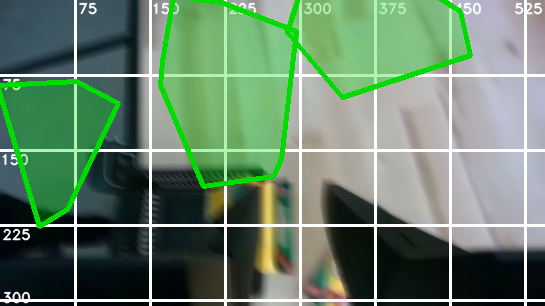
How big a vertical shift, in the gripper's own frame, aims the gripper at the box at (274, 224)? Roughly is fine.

I'd say 8 centimeters down.

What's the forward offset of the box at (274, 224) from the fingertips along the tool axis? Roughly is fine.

Still 9 centimeters.

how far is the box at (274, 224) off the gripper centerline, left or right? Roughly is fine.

1 centimeter to the left, roughly.

